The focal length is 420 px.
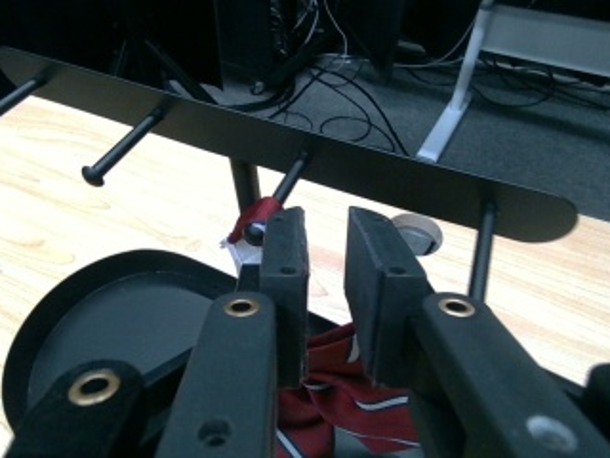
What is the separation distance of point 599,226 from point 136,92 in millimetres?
388

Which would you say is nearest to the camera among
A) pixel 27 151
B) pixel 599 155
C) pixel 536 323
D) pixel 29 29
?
pixel 536 323

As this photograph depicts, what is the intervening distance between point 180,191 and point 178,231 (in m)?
0.054

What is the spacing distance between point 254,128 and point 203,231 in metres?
0.235

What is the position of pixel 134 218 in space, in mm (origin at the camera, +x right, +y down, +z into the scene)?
(-162, -10, 387)

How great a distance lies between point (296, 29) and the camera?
1.713 meters

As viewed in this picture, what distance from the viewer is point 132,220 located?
0.384m

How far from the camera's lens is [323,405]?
209 millimetres

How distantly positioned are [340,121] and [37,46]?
0.997 meters

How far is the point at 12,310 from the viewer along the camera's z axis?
1.055ft

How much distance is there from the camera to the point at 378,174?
14.6cm

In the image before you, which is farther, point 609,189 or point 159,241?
point 609,189

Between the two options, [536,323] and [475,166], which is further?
[475,166]

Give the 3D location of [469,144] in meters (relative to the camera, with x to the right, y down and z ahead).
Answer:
(0.575, -0.297, 1.466)

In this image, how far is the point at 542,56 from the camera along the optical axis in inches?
52.46

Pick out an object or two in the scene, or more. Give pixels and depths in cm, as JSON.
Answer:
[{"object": "red cloth", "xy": [345, 401], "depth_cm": 20.4}]

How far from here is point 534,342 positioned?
0.298 m

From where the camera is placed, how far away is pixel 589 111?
62.29 inches
